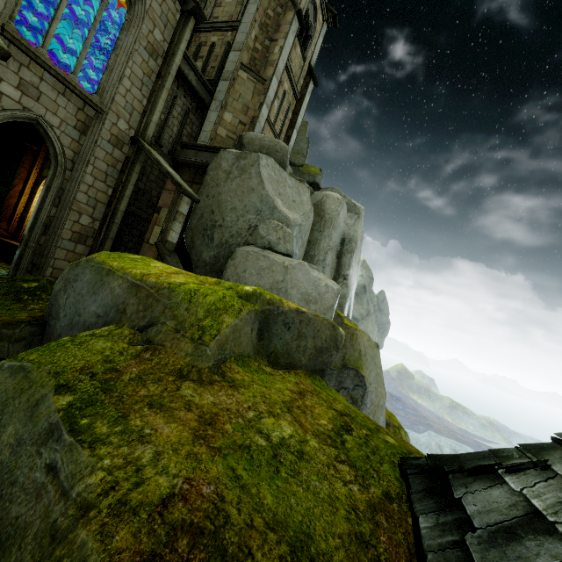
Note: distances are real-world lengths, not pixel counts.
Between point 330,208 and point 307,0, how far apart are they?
42.0 ft

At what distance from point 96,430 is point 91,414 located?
0.65 ft

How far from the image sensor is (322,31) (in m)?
19.6

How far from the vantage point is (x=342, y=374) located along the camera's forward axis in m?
12.6

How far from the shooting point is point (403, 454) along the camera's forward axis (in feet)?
11.7

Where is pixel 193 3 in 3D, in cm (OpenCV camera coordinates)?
(-358, -1135, 1151)

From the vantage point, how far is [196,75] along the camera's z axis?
13492 mm

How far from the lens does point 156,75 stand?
11.6 m

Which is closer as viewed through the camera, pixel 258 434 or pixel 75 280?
pixel 258 434

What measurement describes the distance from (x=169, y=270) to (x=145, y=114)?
9.46 metres

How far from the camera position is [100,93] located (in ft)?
33.4

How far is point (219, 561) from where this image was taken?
1.51 metres

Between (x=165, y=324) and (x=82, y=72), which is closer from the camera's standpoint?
(x=165, y=324)

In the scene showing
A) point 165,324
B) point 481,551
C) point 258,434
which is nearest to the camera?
point 481,551

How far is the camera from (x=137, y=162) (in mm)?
11211

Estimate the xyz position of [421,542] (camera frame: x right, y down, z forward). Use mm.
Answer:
(1003, 1859, 2000)

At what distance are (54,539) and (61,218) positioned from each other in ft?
36.9

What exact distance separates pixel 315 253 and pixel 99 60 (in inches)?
547

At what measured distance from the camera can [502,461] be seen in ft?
7.60

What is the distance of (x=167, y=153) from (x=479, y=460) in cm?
1520

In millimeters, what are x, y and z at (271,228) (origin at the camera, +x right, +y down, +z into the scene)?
(-356, -2016, 10844)

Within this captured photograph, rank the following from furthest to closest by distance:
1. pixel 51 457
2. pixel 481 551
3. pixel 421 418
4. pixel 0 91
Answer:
1. pixel 421 418
2. pixel 0 91
3. pixel 51 457
4. pixel 481 551

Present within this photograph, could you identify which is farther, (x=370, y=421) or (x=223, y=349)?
(x=370, y=421)
